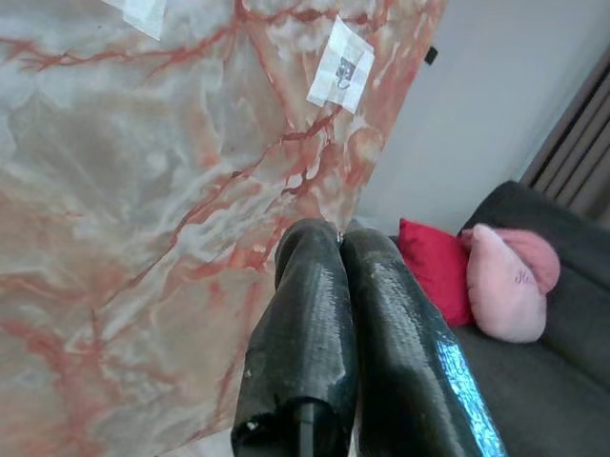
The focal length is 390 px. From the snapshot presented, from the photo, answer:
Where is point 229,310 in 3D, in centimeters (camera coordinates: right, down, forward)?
(-11.9, 14.2, 61.6)

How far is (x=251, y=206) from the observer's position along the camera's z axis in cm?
53.0

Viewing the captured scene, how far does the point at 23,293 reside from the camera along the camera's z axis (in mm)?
383

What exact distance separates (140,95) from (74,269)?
19.7cm

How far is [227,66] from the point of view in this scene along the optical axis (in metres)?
0.404

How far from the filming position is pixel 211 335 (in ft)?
2.028

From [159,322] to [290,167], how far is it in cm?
28.0

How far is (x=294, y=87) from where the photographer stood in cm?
47.9

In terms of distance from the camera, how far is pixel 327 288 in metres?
0.063

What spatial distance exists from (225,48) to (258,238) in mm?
271

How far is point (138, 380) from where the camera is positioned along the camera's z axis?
55.5cm

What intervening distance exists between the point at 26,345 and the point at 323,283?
476mm

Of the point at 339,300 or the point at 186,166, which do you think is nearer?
the point at 339,300

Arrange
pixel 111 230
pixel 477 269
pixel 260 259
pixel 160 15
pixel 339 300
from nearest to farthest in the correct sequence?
pixel 339 300
pixel 160 15
pixel 111 230
pixel 260 259
pixel 477 269

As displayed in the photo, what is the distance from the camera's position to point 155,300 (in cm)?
50.3

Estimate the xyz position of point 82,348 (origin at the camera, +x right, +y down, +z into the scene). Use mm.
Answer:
(-268, 154, 464)

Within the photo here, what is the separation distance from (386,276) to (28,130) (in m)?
0.356

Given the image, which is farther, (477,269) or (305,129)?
(477,269)

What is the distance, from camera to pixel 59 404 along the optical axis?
483mm

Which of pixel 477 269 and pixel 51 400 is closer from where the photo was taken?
pixel 51 400

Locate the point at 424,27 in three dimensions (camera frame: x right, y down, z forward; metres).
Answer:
(0.190, -0.307, 0.603)

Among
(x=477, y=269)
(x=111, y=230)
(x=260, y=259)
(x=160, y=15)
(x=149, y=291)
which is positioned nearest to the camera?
(x=160, y=15)
